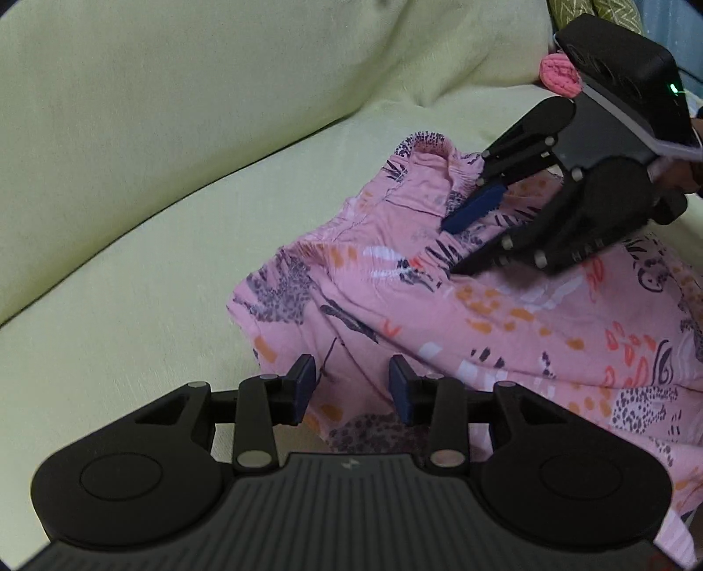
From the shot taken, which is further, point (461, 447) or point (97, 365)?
point (97, 365)

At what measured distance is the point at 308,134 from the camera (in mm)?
401

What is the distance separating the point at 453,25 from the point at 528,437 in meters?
0.664

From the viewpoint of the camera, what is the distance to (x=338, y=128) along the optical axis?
0.415m

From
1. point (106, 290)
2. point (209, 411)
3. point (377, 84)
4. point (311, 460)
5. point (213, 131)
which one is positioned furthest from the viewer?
point (377, 84)

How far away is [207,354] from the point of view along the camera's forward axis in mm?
197

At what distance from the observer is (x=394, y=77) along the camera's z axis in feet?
1.555

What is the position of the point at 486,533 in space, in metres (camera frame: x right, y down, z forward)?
(0.022, 0.041, 0.039)

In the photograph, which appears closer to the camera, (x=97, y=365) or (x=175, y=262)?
(x=97, y=365)

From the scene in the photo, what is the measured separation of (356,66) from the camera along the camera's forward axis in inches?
14.69

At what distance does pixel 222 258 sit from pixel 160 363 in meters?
0.102

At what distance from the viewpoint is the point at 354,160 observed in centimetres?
34.8

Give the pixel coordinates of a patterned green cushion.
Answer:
(615,9)

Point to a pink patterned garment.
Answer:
(439, 307)

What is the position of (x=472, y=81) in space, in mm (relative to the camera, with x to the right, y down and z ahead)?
(237, -412, 531)

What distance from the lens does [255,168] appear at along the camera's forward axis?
1.160 ft

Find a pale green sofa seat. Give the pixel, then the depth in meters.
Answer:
(131, 307), 0.226 meters

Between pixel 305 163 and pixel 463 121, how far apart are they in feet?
0.854

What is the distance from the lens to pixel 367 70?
0.399m

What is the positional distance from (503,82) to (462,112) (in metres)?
0.256
